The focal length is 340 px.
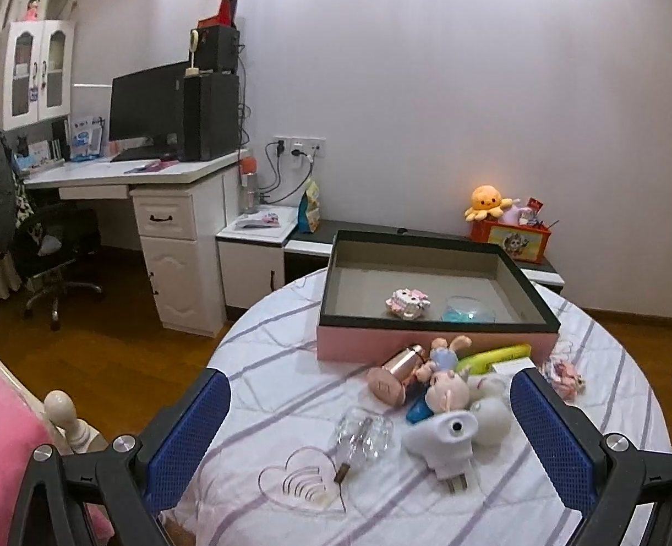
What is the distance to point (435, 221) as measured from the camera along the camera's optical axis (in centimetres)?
153.8

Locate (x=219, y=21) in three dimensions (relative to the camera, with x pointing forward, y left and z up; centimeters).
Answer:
(104.5, 50.2, 101.7)

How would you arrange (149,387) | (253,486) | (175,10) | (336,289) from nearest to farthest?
(253,486), (336,289), (149,387), (175,10)

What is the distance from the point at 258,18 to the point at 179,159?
0.760 meters

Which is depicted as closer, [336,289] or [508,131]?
[336,289]

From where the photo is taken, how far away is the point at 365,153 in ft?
4.772

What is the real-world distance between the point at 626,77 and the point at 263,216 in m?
1.941

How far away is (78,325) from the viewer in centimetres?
136.3

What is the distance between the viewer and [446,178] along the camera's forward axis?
1.440 m

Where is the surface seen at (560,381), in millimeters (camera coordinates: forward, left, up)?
(294, -239, -118)

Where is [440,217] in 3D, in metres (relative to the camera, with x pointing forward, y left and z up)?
(1.524, -0.484, 0.263)

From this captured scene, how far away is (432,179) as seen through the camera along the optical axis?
4.775 ft

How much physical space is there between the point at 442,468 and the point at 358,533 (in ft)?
0.273

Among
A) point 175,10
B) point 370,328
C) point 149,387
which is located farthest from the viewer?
point 175,10

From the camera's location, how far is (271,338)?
38.2 centimetres

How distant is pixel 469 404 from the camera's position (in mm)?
269

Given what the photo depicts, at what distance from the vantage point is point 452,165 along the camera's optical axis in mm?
1408

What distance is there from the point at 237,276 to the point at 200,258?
21.0cm

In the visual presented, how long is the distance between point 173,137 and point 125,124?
321mm

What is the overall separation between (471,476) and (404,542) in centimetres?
8.3

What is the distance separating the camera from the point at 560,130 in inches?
48.12

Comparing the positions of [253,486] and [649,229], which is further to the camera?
[649,229]

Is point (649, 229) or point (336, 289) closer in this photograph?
point (336, 289)
